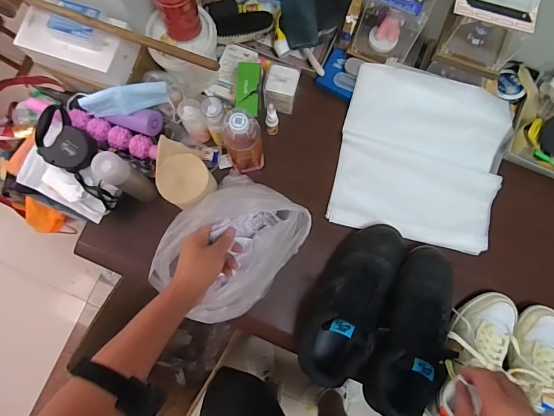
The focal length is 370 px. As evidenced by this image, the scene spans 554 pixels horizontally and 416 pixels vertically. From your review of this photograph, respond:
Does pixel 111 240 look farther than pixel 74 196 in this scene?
Yes

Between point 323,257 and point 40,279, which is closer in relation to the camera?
point 323,257

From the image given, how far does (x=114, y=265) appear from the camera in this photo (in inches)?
31.38

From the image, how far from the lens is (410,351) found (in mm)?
600

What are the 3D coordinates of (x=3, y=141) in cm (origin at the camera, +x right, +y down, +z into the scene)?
(-89.4, -21.9, 122.0)

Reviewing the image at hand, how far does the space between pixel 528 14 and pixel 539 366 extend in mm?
575

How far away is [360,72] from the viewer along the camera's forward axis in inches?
29.92

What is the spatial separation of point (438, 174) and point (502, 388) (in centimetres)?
43.2

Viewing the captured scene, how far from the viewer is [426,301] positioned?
650 millimetres

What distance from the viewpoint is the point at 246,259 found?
0.67 m

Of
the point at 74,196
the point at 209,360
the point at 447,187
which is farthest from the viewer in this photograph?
the point at 209,360

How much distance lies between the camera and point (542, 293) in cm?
76.7

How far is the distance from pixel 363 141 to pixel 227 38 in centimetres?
35.4

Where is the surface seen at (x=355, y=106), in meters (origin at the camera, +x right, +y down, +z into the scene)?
(0.160, -0.208, 0.764)

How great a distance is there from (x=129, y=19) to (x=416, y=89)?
1.799 ft

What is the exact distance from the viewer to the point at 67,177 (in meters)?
0.69

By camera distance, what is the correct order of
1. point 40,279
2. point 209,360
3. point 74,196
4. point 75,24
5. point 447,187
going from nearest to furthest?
1. point 75,24
2. point 74,196
3. point 447,187
4. point 209,360
5. point 40,279

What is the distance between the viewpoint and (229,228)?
23.22 inches

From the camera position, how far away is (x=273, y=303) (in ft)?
2.39

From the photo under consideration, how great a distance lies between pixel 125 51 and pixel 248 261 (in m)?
0.44

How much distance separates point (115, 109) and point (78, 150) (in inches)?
3.96

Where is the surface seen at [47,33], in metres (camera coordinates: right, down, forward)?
(-0.408, -0.311, 0.662)

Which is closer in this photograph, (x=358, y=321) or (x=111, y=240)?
(x=358, y=321)
